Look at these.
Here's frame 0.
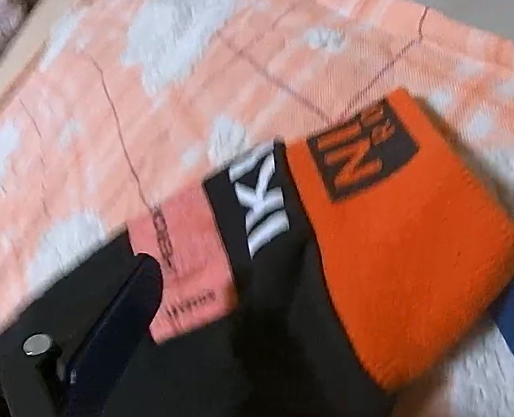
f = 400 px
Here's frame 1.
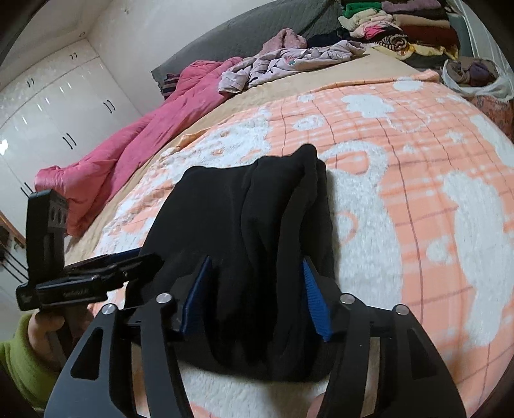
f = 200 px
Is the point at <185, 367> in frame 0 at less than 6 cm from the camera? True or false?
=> false
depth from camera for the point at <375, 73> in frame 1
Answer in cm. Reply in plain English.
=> Looking through the camera, the point at <375, 73> in frame 1 is about 39.5 cm away.
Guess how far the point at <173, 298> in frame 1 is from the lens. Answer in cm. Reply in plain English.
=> The point at <173, 298> in frame 1 appears at a camera distance of 7.7 cm.
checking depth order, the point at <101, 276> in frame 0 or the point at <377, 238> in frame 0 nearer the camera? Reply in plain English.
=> Of the two, the point at <101, 276> in frame 0 and the point at <377, 238> in frame 0, the one nearest the camera is the point at <377, 238> in frame 0.
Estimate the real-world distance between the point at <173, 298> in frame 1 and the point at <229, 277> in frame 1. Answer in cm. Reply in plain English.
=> The distance of the point at <173, 298> in frame 1 from the point at <229, 277> in frame 1 is about 5.2 cm.
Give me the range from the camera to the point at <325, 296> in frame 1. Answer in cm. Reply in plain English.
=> The camera sees the point at <325, 296> in frame 1 at a depth of 7.9 cm.
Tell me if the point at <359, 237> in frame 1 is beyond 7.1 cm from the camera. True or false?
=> true
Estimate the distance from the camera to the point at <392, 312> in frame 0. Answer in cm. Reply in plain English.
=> Seen from the camera, the point at <392, 312> in frame 0 lies at a depth of 8.6 cm.
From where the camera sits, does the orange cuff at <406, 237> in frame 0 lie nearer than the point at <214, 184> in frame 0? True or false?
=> true
